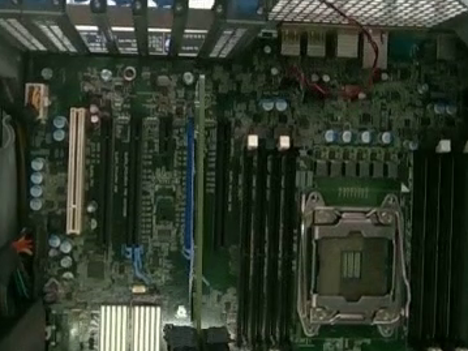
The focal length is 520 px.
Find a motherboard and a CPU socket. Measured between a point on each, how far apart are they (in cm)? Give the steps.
Motherboard: pixel (265, 195), depth ≈ 36.6 cm
CPU socket: pixel (351, 257), depth ≈ 36.7 cm
Gap in the image plane ≈ 7.7 cm
Depth gap = 36.7 - 36.6 = 0.1 cm
Straight-line distance = √(gap in the image plane² + depth gap²) = √(7.7² + 0.1²) = 7.7 cm
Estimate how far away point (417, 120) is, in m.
0.372
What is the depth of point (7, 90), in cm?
30.1
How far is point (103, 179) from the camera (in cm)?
35.7
